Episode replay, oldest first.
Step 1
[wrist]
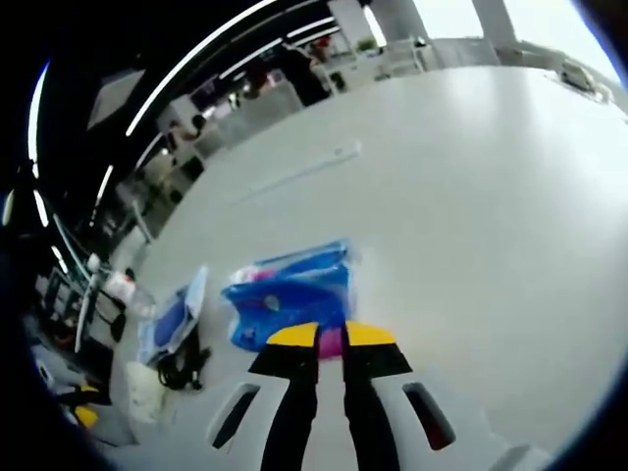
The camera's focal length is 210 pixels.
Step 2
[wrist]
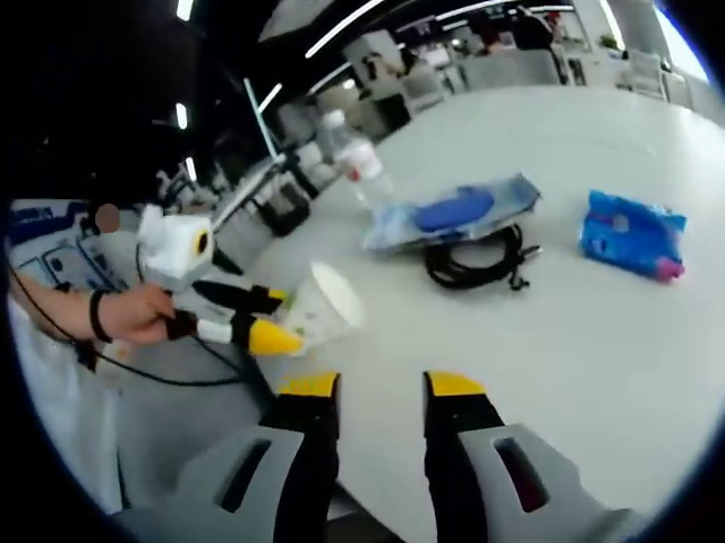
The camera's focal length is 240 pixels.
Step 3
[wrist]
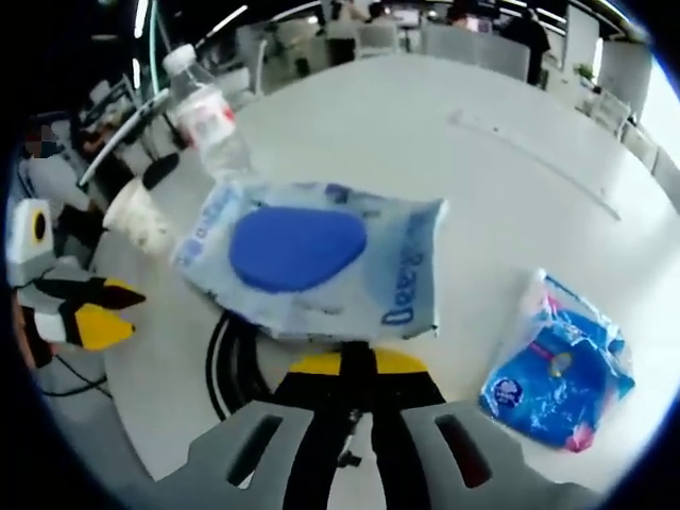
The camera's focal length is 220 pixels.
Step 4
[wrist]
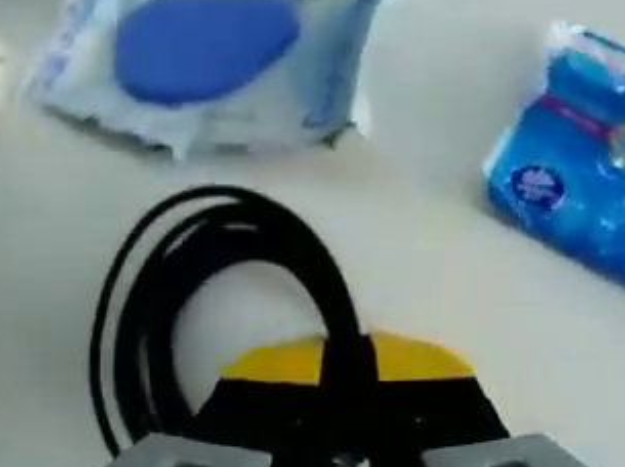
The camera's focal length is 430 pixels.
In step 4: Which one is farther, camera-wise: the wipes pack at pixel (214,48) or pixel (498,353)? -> wipes pack at pixel (214,48)
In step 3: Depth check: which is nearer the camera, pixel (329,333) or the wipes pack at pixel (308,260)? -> pixel (329,333)
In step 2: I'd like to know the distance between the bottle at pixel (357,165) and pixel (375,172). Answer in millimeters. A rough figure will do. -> 31
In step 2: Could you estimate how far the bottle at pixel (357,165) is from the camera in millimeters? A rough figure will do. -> 329
